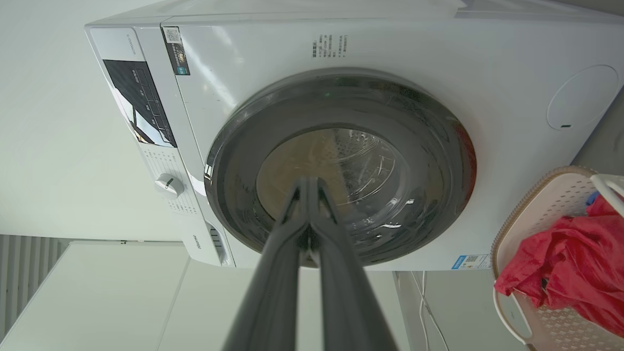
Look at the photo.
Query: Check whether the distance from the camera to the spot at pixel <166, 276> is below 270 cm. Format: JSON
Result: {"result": true}
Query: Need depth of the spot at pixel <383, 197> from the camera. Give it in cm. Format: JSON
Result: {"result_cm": 59.1}
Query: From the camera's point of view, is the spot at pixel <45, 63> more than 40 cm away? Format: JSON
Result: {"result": true}
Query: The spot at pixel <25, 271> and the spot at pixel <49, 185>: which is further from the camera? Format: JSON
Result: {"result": "spot at pixel <25, 271>"}
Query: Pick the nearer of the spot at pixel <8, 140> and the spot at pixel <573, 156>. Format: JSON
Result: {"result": "spot at pixel <573, 156>"}
